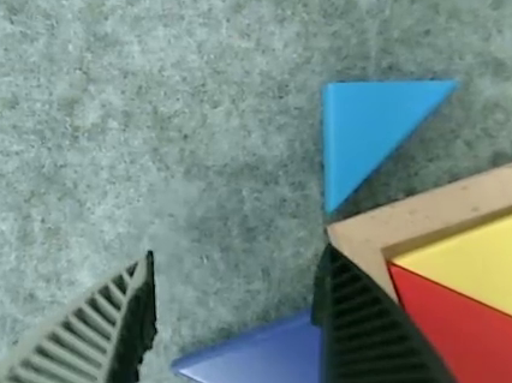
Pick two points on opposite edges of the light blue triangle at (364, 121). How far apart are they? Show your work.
Physical span ≈ 2.5 cm
Endpoints: (326, 85), (394, 150)
Span in the image = √((394 - 326)² + (150 - 85)²) = 94 px
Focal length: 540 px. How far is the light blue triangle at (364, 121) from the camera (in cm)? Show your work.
Depth = focal length · physical span / span in the image = 540 · 2.5 / 94 = 14.4 cm
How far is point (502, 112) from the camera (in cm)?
15.4
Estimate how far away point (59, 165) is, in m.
0.162
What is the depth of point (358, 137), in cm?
14.3
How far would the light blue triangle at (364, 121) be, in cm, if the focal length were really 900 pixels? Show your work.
Depth = focal length · physical span / span in the image = 900 · 2.5 / 94 = 23.9 cm
